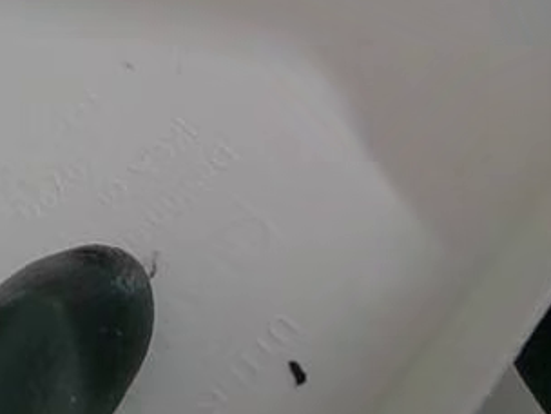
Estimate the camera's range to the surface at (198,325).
112mm

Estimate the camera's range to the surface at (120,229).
122mm

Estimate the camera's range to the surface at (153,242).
121mm

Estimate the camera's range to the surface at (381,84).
135mm

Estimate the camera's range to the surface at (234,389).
105mm

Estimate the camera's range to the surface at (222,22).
143mm

